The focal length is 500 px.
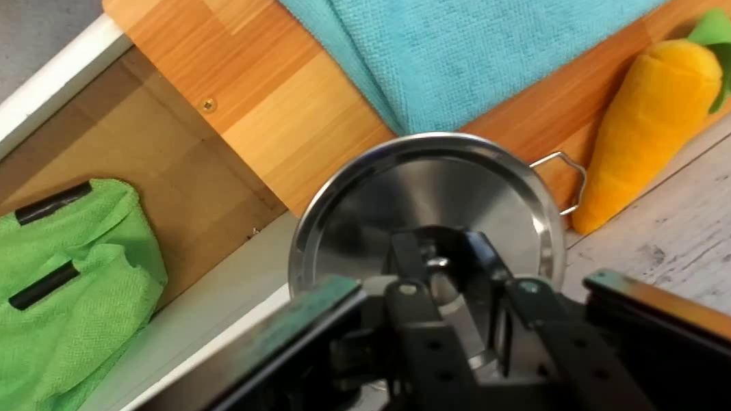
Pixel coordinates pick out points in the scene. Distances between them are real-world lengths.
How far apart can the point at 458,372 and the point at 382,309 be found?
3.9 cm

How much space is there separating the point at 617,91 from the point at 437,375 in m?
0.242

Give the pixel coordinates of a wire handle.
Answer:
(583, 183)

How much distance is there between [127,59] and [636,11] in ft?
0.912

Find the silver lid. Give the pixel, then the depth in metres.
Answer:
(432,189), 0.175 metres

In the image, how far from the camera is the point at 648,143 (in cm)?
25.4

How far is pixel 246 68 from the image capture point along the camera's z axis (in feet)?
0.779

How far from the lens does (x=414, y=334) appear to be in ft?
0.330

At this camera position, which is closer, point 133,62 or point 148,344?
point 133,62

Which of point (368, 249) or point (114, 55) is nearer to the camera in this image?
point (368, 249)

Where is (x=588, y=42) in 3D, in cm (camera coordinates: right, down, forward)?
(10.7, -7.8, 24.3)

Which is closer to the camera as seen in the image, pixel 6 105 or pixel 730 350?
pixel 730 350

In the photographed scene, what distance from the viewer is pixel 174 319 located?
1.201 feet

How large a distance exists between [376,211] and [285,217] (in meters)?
0.210

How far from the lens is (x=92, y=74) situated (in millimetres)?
277

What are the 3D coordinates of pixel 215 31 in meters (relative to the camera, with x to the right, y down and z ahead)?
(-0.068, -0.079, 0.230)

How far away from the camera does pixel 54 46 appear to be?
2.408ft

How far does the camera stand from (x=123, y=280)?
30.6 cm

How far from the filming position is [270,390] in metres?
0.096
